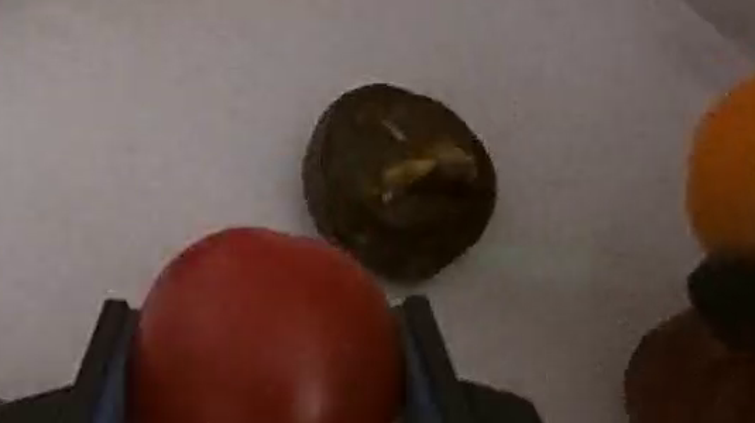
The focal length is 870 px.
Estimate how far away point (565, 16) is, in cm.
22.7
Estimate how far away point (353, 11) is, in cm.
22.2
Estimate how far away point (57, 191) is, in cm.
19.9
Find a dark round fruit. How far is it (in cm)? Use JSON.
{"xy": [395, 168], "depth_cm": 18.1}
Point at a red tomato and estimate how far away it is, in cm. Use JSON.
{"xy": [270, 378], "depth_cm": 9.9}
